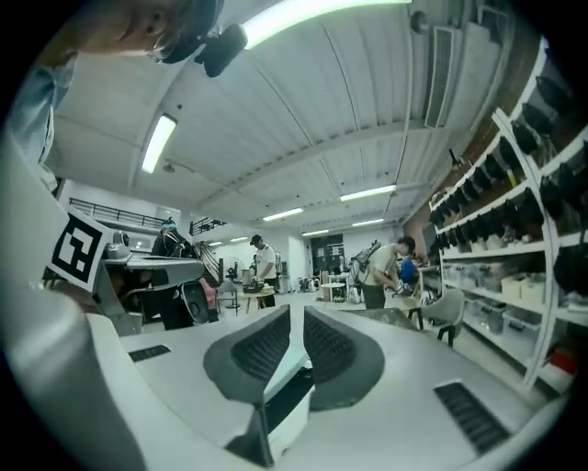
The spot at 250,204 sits 3.89 meters from the camera.
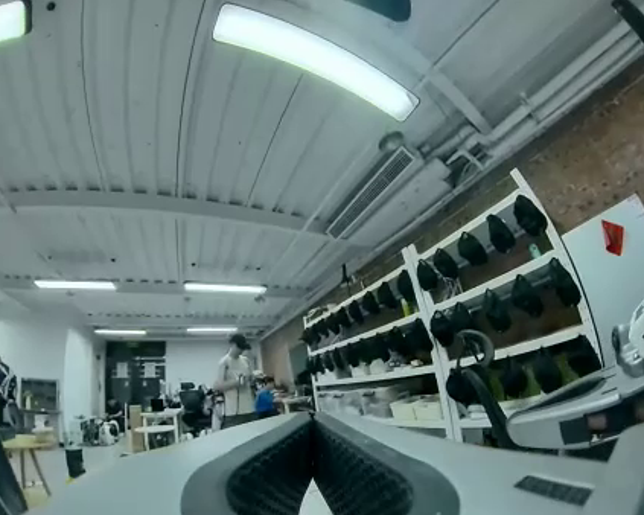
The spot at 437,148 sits 2.02 meters from the camera.
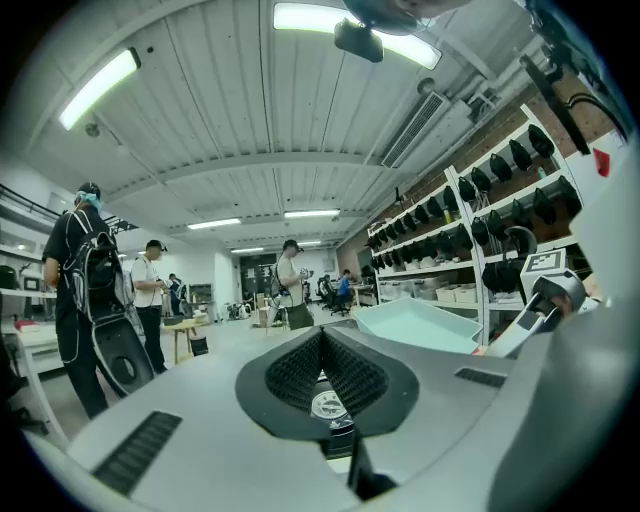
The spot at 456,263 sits 1.30 meters from the camera.
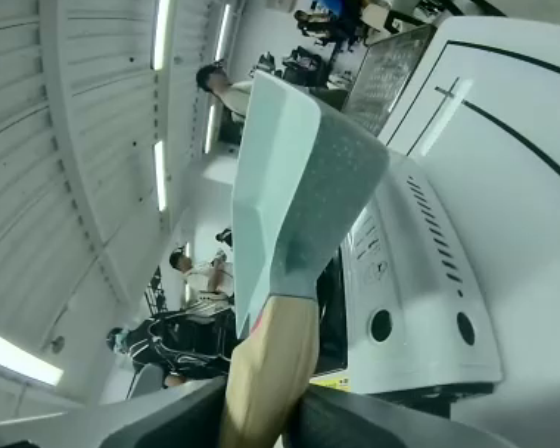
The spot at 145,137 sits 3.21 meters from the camera.
